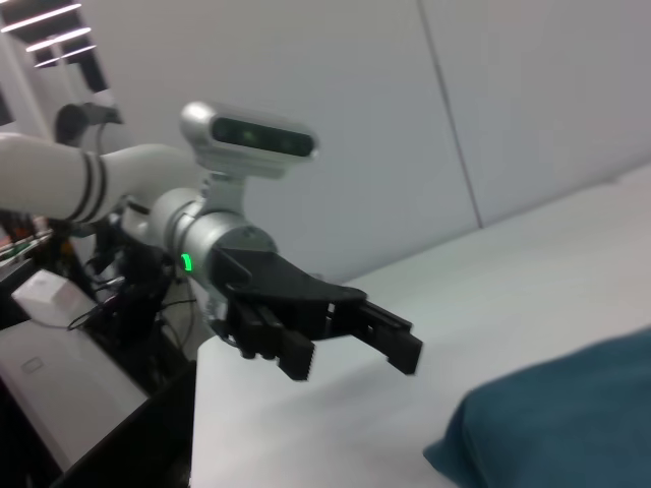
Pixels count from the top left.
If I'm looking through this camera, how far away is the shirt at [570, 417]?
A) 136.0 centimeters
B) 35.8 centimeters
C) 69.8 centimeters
B

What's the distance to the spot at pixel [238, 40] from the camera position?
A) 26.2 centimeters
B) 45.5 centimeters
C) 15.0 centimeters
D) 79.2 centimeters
D

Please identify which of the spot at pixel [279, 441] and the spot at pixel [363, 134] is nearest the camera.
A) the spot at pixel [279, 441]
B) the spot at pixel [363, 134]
A

